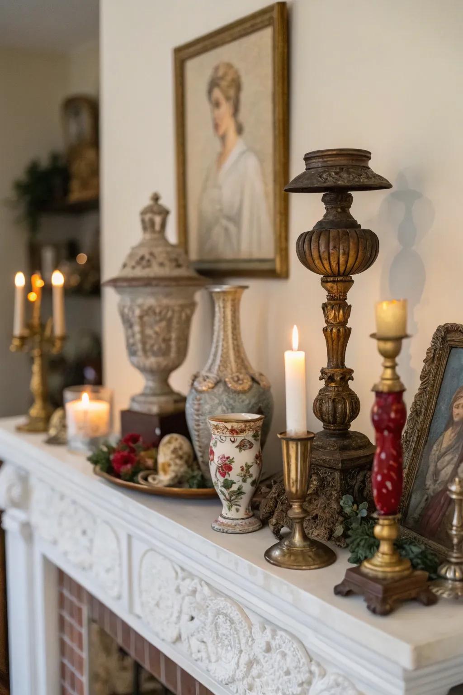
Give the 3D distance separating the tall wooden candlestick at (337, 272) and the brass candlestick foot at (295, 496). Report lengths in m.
roughly 0.27 m
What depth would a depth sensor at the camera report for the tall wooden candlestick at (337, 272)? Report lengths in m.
roughly 1.30 m
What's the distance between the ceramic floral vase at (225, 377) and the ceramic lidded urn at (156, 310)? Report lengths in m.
roughly 0.20 m
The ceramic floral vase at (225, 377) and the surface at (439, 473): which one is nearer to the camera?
the surface at (439, 473)
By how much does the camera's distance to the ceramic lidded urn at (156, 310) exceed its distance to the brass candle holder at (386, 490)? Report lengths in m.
roughly 0.50 m
